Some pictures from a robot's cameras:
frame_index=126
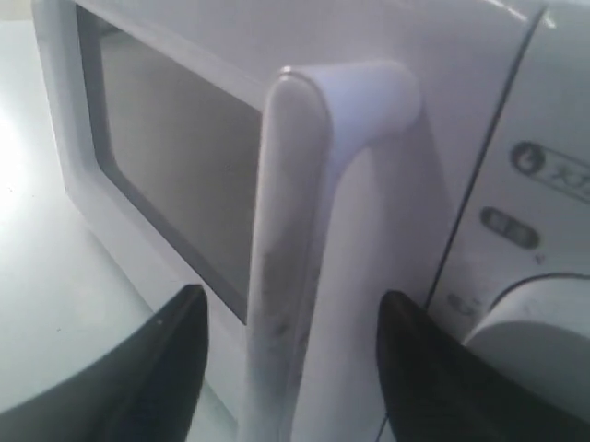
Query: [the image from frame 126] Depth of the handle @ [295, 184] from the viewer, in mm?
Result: 105mm
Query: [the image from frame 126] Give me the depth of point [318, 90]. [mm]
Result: 93mm
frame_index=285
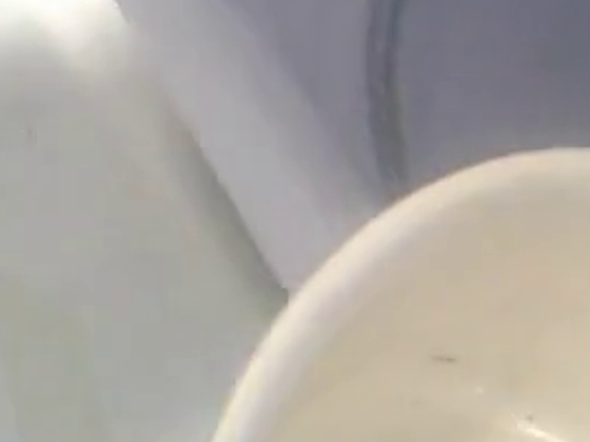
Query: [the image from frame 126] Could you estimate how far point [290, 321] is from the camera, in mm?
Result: 128mm
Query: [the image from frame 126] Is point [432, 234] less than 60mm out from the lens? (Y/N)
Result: N
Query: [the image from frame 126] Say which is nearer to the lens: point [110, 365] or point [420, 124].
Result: point [110, 365]
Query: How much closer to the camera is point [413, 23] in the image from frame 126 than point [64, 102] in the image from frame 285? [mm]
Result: 200mm
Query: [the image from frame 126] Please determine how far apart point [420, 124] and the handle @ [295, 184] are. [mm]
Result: 33mm
